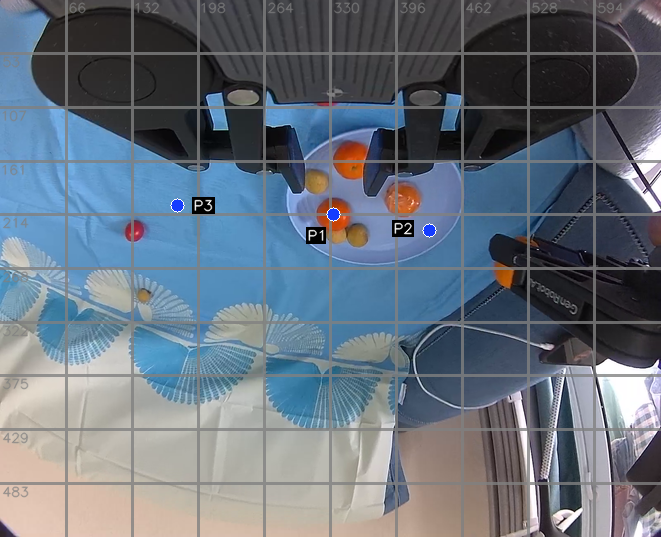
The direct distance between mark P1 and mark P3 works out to 202mm.
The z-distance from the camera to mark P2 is 367mm.
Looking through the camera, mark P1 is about 340mm away.
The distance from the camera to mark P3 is 358mm.
